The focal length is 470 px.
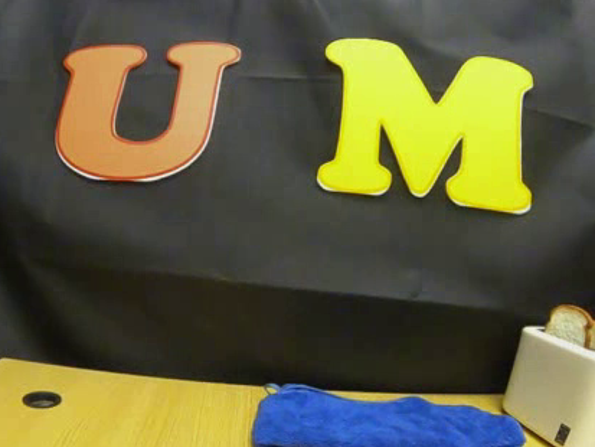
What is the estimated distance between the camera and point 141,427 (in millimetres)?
468

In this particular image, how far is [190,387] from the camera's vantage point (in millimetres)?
627

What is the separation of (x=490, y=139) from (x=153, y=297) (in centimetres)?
60.2

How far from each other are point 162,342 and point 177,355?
34 millimetres

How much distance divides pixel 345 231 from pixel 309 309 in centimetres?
14.1

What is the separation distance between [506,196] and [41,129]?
0.76 metres

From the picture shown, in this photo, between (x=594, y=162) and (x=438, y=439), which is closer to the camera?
(x=438, y=439)

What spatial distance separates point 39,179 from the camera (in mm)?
661

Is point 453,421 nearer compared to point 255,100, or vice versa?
point 453,421

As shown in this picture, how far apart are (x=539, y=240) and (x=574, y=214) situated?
8.9 centimetres

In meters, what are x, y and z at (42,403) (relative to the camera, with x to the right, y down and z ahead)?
(-0.325, 0.248, 0.478)

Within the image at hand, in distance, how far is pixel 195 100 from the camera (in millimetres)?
714

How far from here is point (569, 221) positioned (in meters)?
0.68

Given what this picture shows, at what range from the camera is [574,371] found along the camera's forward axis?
19.29 inches

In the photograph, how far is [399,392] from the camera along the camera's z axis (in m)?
0.68

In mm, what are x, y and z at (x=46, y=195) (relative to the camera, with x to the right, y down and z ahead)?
(-393, -67, 658)

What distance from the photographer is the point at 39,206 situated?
652 mm

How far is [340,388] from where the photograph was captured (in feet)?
2.20

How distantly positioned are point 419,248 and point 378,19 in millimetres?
450

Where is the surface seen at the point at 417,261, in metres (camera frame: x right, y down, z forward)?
(0.180, 0.060, 0.676)

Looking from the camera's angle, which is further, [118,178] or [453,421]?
[118,178]
